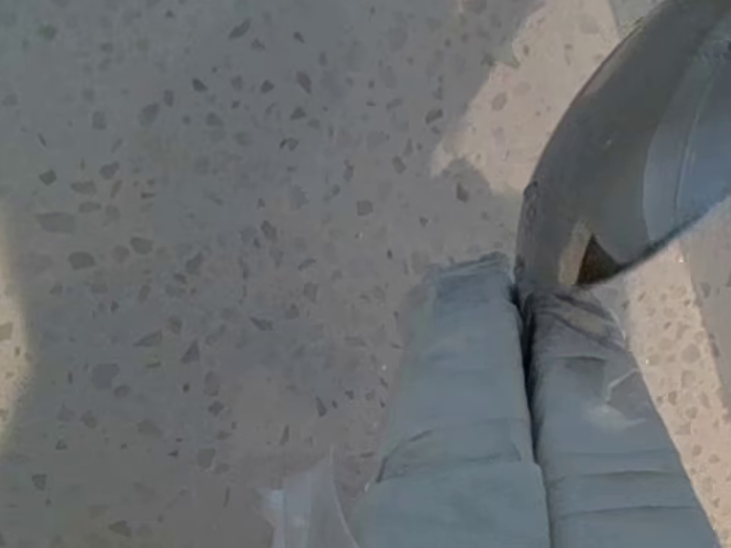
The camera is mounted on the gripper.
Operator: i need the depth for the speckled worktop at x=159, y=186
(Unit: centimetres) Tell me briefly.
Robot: In camera coordinates, the speckled worktop at x=159, y=186 has a depth of 16.2 centimetres.
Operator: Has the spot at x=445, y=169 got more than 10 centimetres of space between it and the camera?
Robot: Yep.
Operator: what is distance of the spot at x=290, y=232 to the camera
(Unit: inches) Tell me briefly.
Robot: The spot at x=290, y=232 sits 6.6 inches from the camera.
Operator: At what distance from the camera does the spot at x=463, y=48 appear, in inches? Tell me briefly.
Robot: The camera sees the spot at x=463, y=48 at a depth of 7.0 inches.
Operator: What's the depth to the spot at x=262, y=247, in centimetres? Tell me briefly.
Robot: The spot at x=262, y=247 appears at a camera distance of 16.7 centimetres.
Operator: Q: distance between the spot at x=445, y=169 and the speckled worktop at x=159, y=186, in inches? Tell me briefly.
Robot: distance from the spot at x=445, y=169 to the speckled worktop at x=159, y=186 is roughly 2.1 inches
